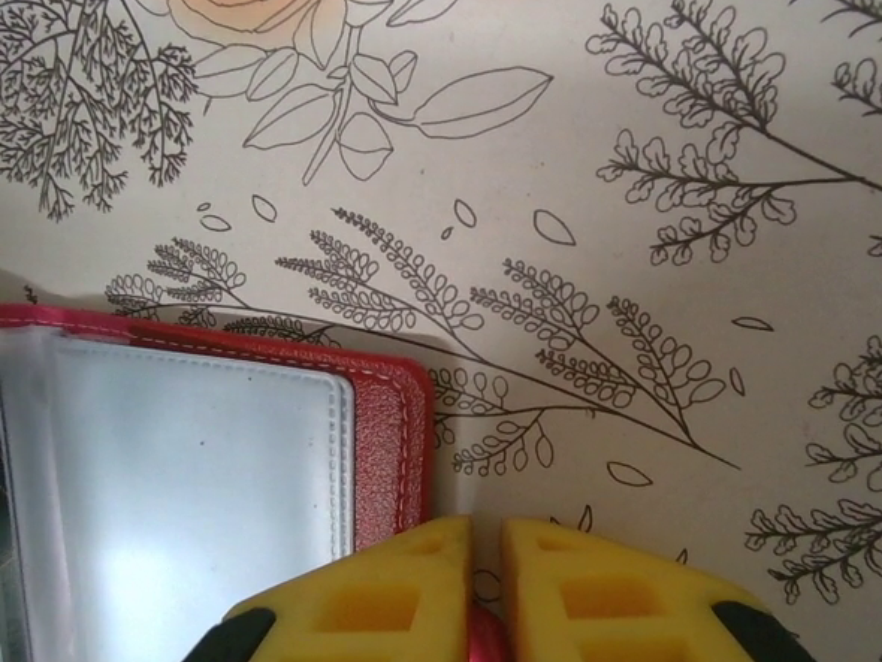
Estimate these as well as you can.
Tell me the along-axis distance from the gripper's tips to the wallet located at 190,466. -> Along the gripper's pointing direction, the wallet located at 190,466 lies ahead of the fingertips by 16 millimeters.
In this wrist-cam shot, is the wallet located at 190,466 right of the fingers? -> no
